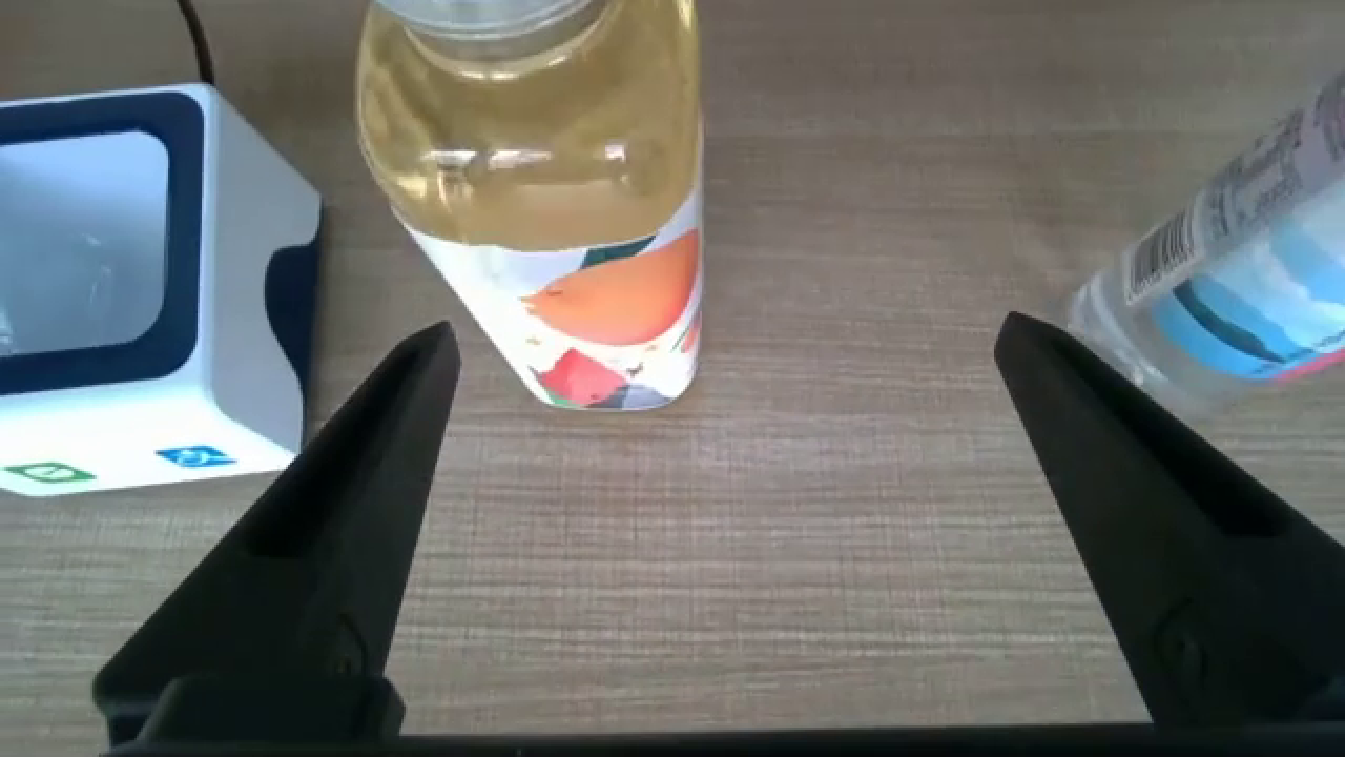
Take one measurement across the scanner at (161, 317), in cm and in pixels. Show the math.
Real size ≈ 12.1 cm
Edges: (161, 87), (161, 484)
Size in the image = 484 - 87 = 397 px
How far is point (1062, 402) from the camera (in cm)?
9.9
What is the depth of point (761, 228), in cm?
24.8
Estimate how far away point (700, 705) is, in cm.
19.3
